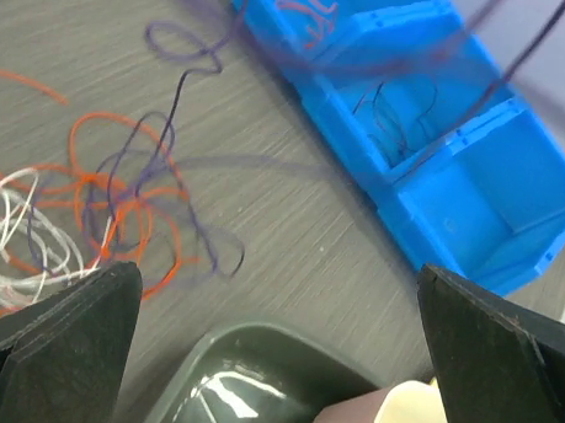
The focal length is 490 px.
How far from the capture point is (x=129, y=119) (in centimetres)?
43.9

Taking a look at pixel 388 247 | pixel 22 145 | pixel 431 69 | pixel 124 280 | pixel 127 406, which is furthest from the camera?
pixel 431 69

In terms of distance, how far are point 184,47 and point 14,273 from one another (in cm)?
28.8

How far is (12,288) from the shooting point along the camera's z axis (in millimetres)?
334

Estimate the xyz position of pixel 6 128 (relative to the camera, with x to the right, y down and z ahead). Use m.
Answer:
(-0.217, -0.066, 0.381)

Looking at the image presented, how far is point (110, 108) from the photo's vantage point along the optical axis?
434mm

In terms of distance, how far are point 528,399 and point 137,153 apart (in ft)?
1.29

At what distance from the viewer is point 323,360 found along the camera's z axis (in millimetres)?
365

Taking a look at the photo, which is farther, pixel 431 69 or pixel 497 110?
pixel 431 69

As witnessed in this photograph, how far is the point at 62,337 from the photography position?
9.7 cm

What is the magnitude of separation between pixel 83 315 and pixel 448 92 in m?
0.63

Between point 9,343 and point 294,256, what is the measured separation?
1.252 feet

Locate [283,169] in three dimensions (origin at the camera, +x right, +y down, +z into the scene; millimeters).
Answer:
(1, -44, 502)

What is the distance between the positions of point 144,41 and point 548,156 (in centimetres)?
48.5

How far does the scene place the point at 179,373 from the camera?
0.983 feet

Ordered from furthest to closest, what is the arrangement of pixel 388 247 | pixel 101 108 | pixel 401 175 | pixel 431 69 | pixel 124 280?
1. pixel 431 69
2. pixel 388 247
3. pixel 401 175
4. pixel 101 108
5. pixel 124 280

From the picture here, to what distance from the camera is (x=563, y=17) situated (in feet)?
2.04

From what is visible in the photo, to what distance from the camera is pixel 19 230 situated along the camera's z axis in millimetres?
352

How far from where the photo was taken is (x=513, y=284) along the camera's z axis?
458 millimetres

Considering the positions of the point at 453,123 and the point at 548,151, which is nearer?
the point at 548,151

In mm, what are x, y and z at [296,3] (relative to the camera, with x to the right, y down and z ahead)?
(18, -272, 628)

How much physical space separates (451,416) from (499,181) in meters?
0.58

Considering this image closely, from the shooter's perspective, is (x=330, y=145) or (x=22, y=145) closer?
(x=22, y=145)
